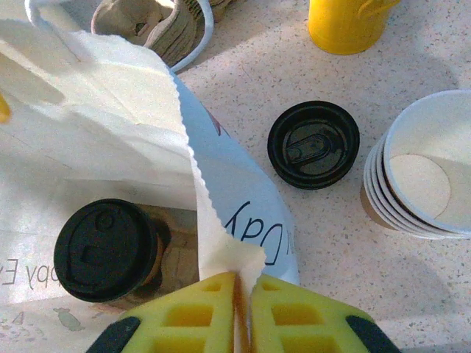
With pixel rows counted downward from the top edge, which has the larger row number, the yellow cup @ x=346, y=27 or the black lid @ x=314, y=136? the black lid
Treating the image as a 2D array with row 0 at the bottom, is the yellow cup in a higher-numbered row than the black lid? yes
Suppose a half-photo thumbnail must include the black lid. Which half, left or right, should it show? right
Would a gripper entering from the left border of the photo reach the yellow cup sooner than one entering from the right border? no
